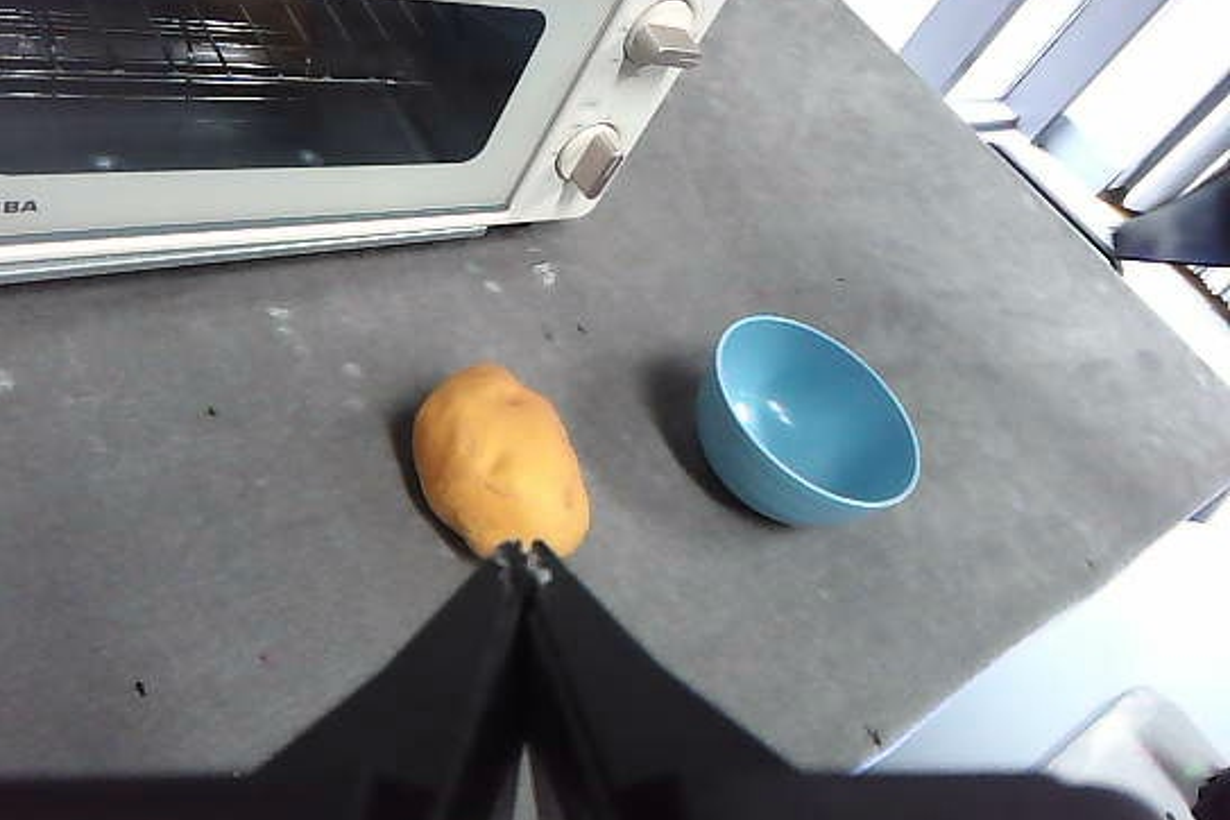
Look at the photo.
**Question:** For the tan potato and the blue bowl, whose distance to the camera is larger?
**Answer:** The blue bowl is deeper.

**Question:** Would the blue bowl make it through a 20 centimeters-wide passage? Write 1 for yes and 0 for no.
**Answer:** 1

